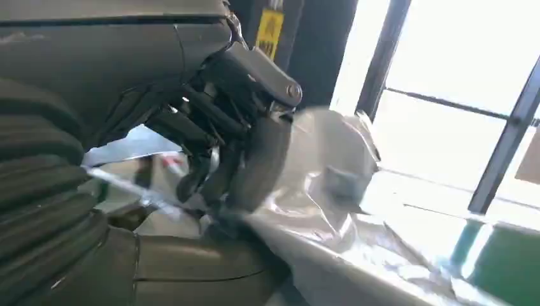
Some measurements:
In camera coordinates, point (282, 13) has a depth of 0.229 metres.
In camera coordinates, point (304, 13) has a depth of 0.226 metres.
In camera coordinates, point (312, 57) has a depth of 0.231 metres.
